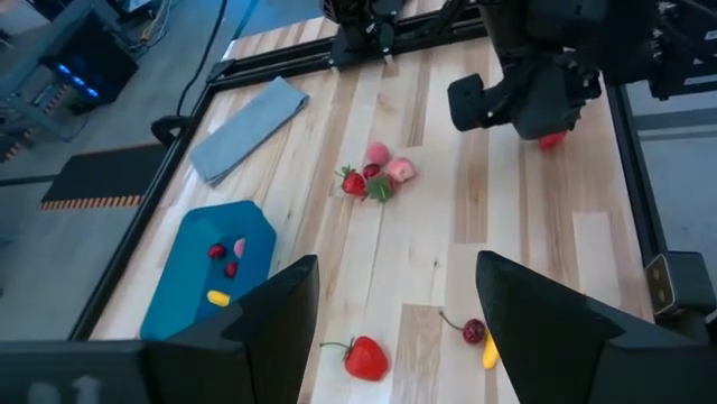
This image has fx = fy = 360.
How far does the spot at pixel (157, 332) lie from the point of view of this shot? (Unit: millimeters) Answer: 450 mm.
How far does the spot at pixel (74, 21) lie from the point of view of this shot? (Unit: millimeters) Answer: 2932 mm.
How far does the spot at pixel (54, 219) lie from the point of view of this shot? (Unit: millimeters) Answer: 2458 mm.
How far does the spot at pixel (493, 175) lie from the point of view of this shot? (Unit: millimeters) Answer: 449 mm.
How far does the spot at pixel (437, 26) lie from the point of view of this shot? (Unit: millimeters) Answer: 591 mm.
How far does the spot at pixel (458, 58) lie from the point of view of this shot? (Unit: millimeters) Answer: 581 mm.
